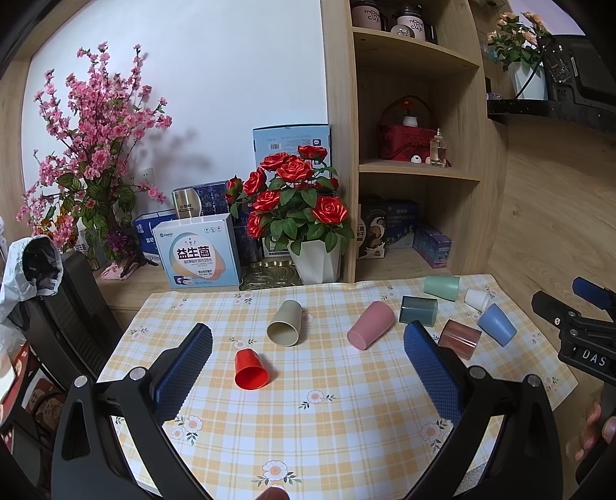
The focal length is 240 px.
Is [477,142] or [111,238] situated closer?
[477,142]

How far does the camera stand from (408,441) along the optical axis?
0.924ft

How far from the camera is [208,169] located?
0.877 m

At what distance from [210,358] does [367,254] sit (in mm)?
669

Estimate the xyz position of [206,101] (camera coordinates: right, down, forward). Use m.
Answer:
(-0.404, -0.620, 0.742)

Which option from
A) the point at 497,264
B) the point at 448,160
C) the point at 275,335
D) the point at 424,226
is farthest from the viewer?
the point at 424,226

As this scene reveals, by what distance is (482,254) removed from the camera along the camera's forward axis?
2.247ft

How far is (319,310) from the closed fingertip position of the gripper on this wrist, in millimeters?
504

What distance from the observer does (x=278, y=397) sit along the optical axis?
390 millimetres

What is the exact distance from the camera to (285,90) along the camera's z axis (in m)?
0.748

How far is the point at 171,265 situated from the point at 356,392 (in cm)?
69.9

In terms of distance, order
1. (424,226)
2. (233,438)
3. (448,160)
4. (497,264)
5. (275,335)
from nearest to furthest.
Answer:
(233,438), (275,335), (497,264), (448,160), (424,226)

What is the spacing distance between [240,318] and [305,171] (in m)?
0.406

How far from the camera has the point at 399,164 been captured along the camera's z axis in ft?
2.015

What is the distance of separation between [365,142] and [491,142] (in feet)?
1.577

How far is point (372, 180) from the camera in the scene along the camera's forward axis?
0.913 m

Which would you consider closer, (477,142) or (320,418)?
(320,418)

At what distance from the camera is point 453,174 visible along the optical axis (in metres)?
0.552

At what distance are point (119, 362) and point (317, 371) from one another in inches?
19.85

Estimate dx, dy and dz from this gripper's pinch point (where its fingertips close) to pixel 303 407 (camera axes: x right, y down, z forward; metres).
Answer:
(-0.005, 0.243, 0.240)

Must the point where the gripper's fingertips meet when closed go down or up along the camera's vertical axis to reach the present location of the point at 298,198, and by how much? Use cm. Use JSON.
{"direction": "up", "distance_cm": 16.3}

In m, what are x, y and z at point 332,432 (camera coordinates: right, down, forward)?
(0.045, 0.302, 0.319)

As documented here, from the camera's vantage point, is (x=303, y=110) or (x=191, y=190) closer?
(x=191, y=190)

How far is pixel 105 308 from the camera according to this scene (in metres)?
0.649

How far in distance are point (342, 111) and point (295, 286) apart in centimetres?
53.3

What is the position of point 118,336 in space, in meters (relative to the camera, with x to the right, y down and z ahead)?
(-0.769, 0.330, 0.696)

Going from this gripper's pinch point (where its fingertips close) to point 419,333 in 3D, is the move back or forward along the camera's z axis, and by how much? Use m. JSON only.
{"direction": "back", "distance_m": 0.034}
